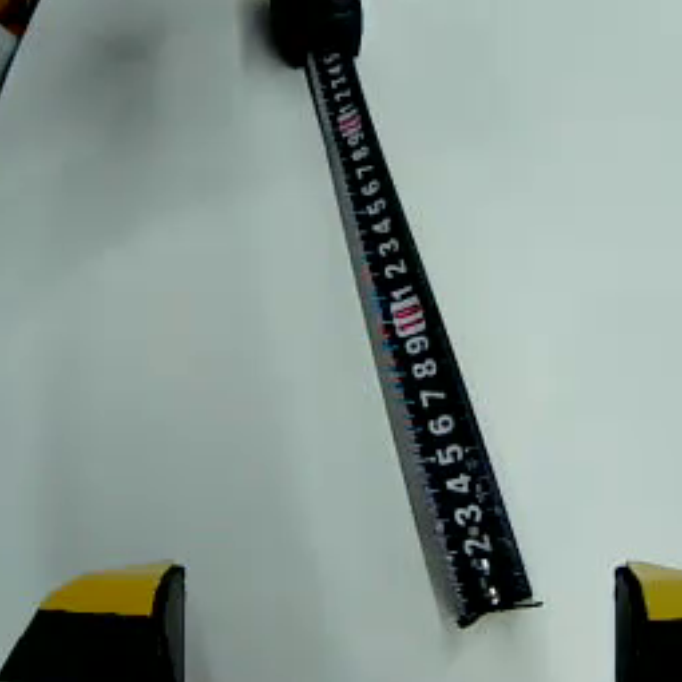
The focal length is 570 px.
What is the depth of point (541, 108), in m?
0.247
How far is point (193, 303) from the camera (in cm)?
21.2
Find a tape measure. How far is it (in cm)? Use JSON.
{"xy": [464, 530], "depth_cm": 15.5}
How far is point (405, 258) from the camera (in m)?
0.200
